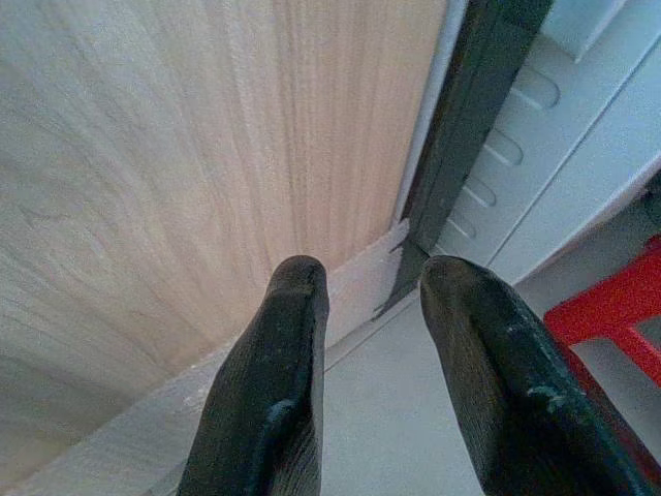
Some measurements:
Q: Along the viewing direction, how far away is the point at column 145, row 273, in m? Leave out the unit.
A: 0.25
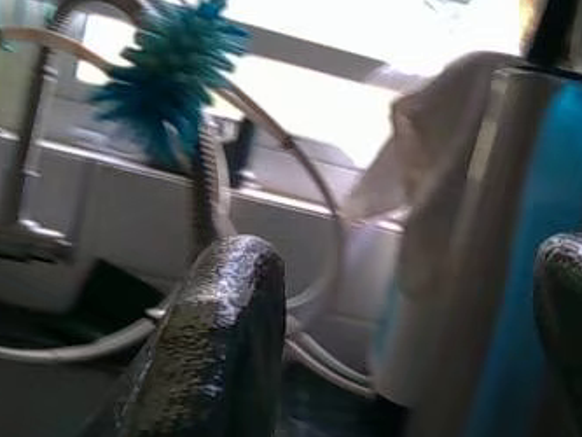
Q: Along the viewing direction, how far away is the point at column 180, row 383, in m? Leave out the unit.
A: 0.07
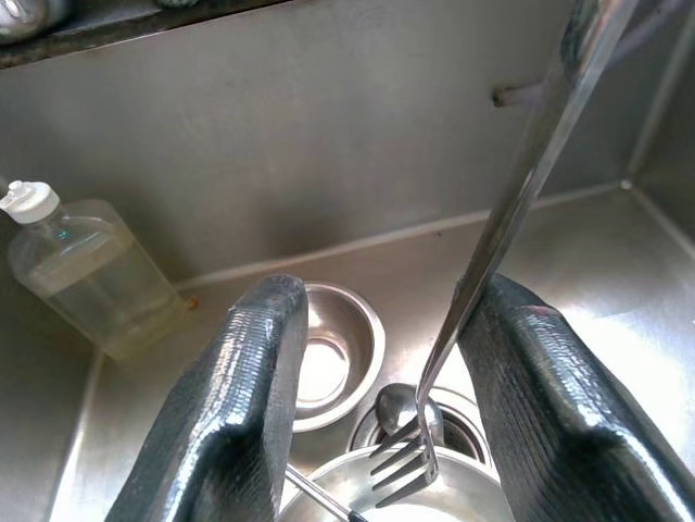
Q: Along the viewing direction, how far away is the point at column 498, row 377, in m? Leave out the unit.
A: 0.08
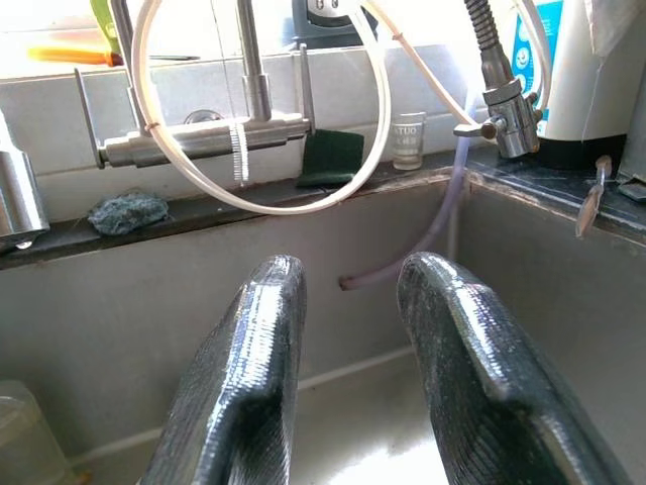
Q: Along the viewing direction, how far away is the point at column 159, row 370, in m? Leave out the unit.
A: 0.40
